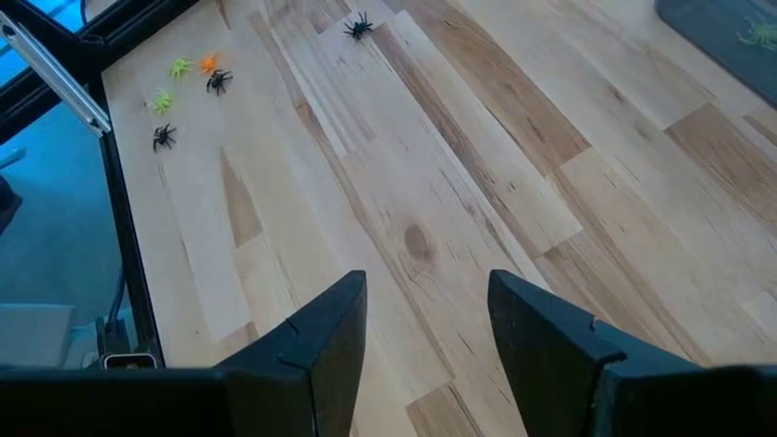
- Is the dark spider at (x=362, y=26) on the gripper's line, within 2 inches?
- No.
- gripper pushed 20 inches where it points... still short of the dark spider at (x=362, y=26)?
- No.
